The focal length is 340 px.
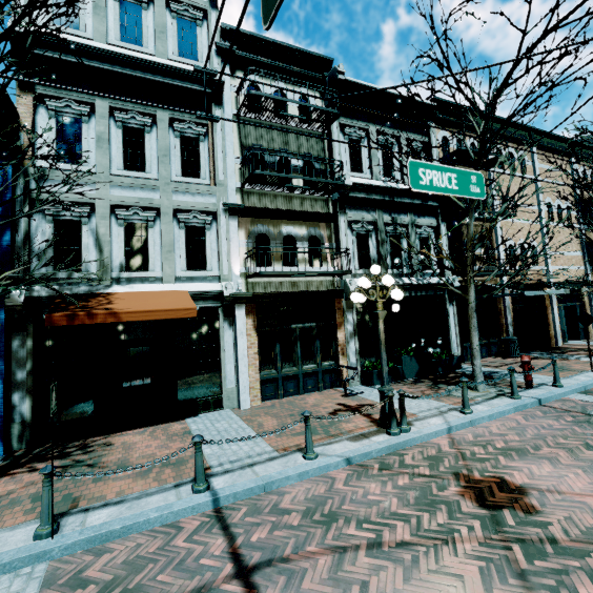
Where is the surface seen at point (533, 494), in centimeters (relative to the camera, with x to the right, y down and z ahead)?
(346, 288, 502)

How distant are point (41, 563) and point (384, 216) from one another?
12.7 meters

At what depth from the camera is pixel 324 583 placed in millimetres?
3715

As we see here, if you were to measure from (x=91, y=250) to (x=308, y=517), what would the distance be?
27.0 ft

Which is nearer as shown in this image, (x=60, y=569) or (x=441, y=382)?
(x=60, y=569)

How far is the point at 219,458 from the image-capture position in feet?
21.9

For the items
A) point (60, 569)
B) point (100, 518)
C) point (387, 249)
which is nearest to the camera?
point (60, 569)

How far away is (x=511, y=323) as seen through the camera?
16.1m

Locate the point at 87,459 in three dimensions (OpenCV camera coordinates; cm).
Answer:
(-430, 334, 713)

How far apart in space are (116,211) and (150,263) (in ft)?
5.39

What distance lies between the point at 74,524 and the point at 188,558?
75.0 inches

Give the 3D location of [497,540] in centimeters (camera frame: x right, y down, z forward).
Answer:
(241, 291, 414)

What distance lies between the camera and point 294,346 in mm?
11260

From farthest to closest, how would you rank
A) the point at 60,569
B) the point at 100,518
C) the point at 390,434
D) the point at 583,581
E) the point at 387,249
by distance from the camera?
the point at 387,249, the point at 390,434, the point at 100,518, the point at 60,569, the point at 583,581

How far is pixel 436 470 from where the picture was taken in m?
5.92

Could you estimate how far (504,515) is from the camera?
15.1 ft

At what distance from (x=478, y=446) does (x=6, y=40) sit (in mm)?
10939

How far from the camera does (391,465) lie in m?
6.22

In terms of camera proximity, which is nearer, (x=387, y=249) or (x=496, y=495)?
(x=496, y=495)

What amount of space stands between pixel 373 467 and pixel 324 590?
110 inches

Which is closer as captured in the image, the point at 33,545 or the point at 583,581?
the point at 583,581

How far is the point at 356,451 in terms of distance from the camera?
21.4 feet

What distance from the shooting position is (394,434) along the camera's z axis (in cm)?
717
